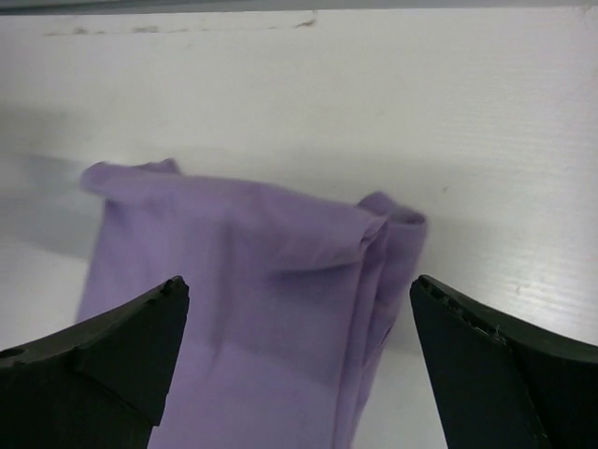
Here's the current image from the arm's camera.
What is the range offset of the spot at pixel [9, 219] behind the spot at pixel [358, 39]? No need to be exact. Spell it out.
Eleven centimetres
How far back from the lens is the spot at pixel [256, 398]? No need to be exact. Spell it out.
Twenty-six centimetres
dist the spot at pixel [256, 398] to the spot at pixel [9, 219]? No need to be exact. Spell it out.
Thirty-one centimetres
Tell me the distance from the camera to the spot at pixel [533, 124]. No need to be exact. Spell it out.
Twenty-one centimetres
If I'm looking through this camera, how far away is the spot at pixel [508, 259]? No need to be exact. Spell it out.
Twenty-one centimetres
